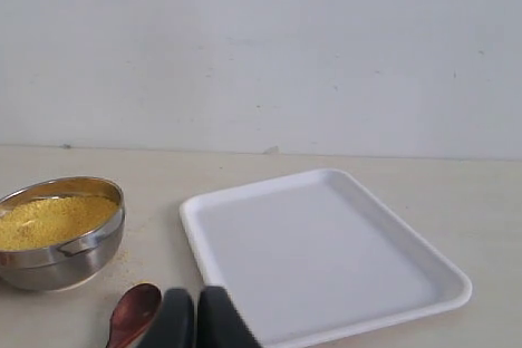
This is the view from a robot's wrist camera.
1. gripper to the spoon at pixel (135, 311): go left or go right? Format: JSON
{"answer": "left"}
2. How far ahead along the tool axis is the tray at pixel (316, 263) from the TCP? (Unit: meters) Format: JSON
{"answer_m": 0.333}
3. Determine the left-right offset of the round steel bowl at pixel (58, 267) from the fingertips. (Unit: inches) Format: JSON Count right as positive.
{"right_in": -4.5}
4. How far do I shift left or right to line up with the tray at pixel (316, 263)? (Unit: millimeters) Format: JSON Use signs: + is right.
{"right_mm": 109}
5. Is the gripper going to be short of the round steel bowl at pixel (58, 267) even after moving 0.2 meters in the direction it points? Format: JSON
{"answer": true}
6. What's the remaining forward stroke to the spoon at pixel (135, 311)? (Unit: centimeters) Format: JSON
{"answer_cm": 29.0}
